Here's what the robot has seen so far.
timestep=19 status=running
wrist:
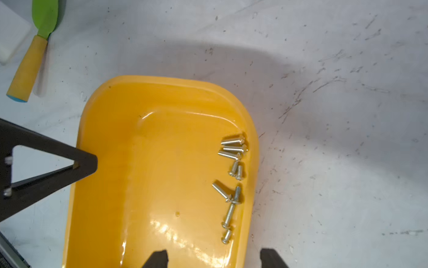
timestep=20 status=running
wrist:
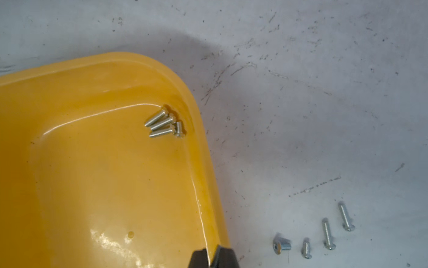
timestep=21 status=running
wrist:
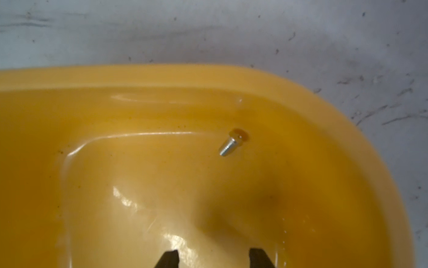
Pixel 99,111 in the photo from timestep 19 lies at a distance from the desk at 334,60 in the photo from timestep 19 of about 8.6 inches.
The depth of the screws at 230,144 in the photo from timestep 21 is 4.5 inches.
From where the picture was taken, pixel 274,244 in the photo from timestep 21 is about 4.5 inches away.
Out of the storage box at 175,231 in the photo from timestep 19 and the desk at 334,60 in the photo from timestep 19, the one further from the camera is the storage box.
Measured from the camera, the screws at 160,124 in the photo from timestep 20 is 7.3 inches away.
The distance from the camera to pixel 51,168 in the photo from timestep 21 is 4.7 inches.
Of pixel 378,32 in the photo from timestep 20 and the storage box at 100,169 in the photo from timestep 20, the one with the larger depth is pixel 378,32 in the photo from timestep 20.
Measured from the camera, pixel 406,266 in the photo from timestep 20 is 7.9 inches away.
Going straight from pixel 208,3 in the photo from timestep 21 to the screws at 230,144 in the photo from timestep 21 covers 2.9 inches.
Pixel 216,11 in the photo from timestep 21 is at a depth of 4.6 inches.
